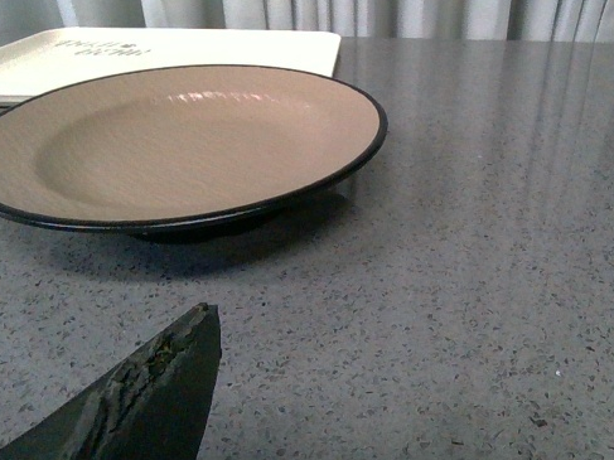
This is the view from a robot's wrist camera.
How far ahead along the tool axis is the plate at <183, 146> from the TCP?
1) 11.5cm
2) 21.8cm
2) 21.8cm
is the plate at <183, 146> on the gripper's right side
1) Yes
2) No
2) No
